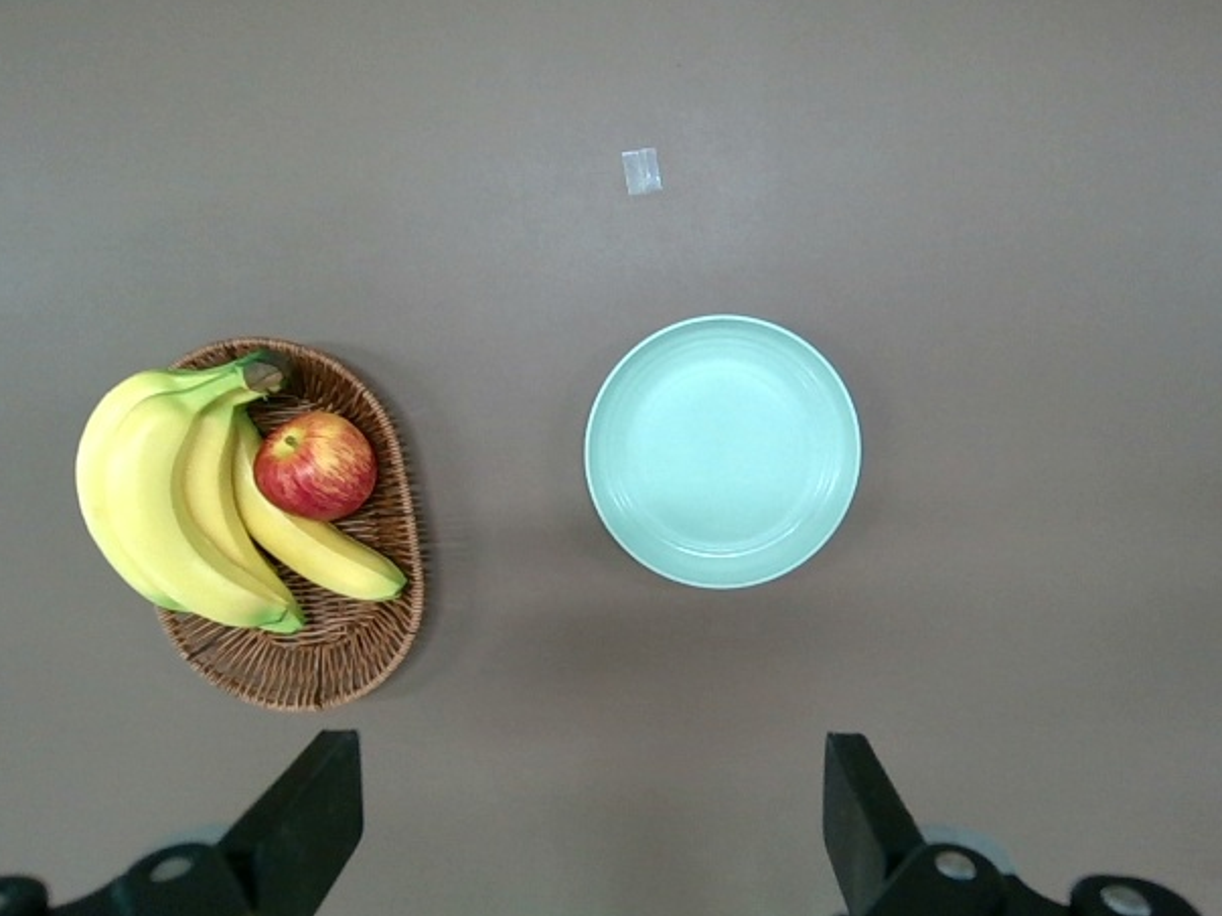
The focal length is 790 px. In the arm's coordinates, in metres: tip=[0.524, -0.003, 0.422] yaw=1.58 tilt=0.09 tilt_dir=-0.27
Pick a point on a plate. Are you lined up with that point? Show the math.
Plate: pixel (722, 438)
Where the gripper would land: (645, 435)
Offset right in the picture ≈ 0.056 m
Offset up in the picture ≈ -0.004 m
Picture right, in the arm's axes = (cos(yaw), sin(yaw)) = (cos(1.58), sin(1.58)) = (-0.009, 1.000)
Picture up, in the arm's axes = (-sin(yaw), cos(yaw)) = (-1.000, -0.009)
Move = offset right × picture right + offset up × picture up = 0.056 × (-0.009, 1.000) + (-0.004) × (-1.000, -0.009) = (0.003, 0.056) m
Target = tip + move = (0.524, -0.003) + (0.003, 0.056) = (0.527, 0.053) m
Length of the move = √(0.003² + 0.056²) = 0.056 m
Lined up (within 0.02 m)? 0.056 ≥ 0.02, so no
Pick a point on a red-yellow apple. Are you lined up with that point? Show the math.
Red-yellow apple: pixel (317, 465)
Where the gripper would land: (645, 435)
Offset right in the picture ≈ -0.219 m
Offset up in the picture ≈ -0.006 m
Picture right, in the arm's axes = (cos(yaw), sin(yaw)) = (cos(1.58), sin(1.58)) = (-0.009, 1.000)
Picture up, in the arm's axes = (-sin(yaw), cos(yaw)) = (-1.000, -0.009)
Move = offset right × picture right + offset up × picture up = -0.219 × (-0.009, 1.000) + (-0.006) × (-1.000, -0.009) = (0.008, -0.219) m
Target = tip + move = (0.524, -0.003) + (0.008, -0.219) = (0.532, -0.222) m
Length of the move = √(0.008² + (-0.219)²) = 0.219 m
Lined up (within 0.02 m)? 0.219 ≥ 0.02, so no
